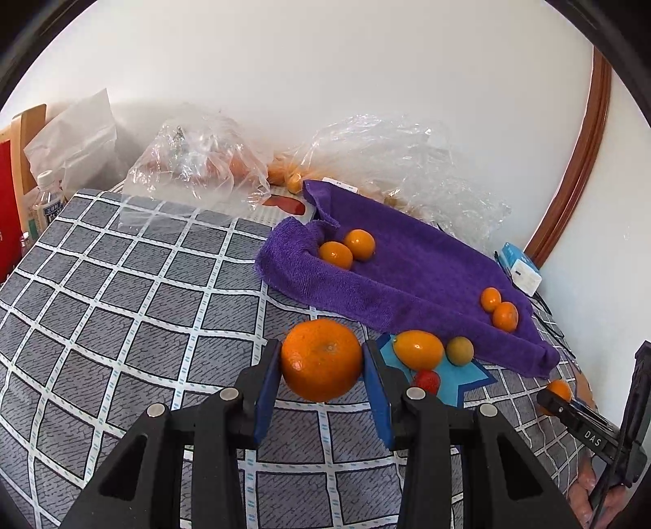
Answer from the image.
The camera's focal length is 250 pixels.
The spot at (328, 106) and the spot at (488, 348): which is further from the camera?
The spot at (328, 106)

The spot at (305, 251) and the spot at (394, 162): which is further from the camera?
The spot at (394, 162)

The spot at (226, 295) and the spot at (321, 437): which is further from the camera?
The spot at (226, 295)

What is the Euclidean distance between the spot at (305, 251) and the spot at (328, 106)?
34.7 cm

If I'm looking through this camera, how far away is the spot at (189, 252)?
19.3 cm

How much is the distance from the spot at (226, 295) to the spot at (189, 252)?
6.0 cm

